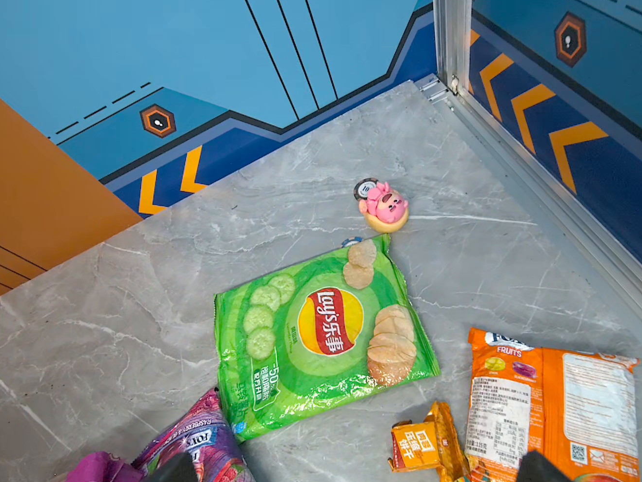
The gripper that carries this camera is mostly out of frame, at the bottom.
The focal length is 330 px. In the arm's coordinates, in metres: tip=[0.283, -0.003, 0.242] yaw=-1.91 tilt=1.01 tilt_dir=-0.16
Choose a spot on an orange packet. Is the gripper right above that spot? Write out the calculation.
Orange packet: pixel (556, 403)
Spot straight below the gripper: (424, 477)
Offset right in the picture ≈ 0.110 m
Offset up in the picture ≈ 0.045 m
Picture right, in the arm's axes = (cos(yaw), sin(yaw)) = (cos(-1.91), sin(-1.91)) = (-0.333, -0.943)
Picture up, in the arm's axes = (-sin(yaw), cos(yaw)) = (0.943, -0.333)
Move = offset right × picture right + offset up × picture up = 0.110 × (-0.333, -0.943) + 0.045 × (0.943, -0.333) = (0.006, -0.119) m
Goal = tip + move = (0.283, -0.003) + (0.006, -0.119) = (0.289, -0.122) m
Distance to move = √(0.006² + (-0.119)²) = 0.119 m
Lined up (within 0.02 m)? 0.119 ≥ 0.02, so no
